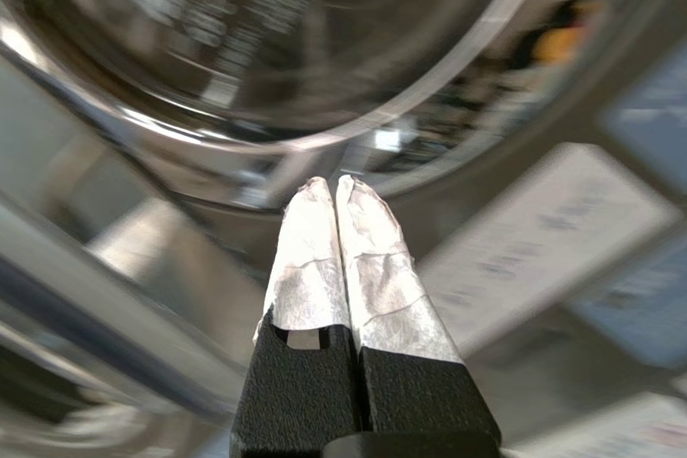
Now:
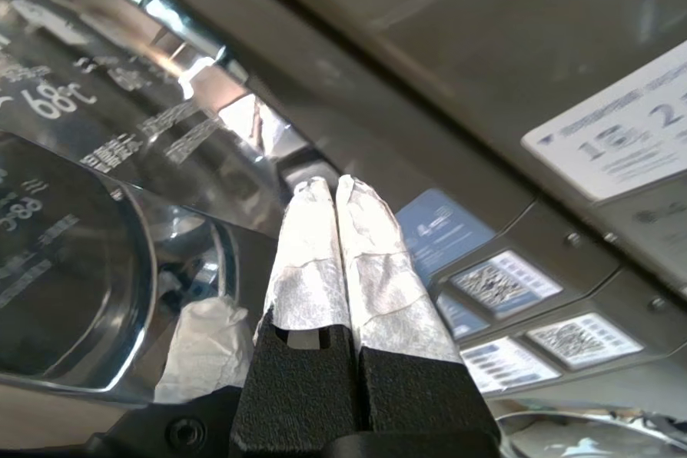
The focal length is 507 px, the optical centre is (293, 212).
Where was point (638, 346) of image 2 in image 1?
out of view
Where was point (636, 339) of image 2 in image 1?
out of view
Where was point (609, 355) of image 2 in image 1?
out of view
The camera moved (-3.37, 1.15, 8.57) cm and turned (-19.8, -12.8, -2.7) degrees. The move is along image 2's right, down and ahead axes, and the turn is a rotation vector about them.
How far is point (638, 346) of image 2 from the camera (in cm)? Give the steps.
Match in image 1: out of view, so can't triangulate
Depth ≈ 58.1 cm
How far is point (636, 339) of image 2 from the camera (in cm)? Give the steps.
Match in image 1: out of view, so can't triangulate
Depth ≈ 57.7 cm
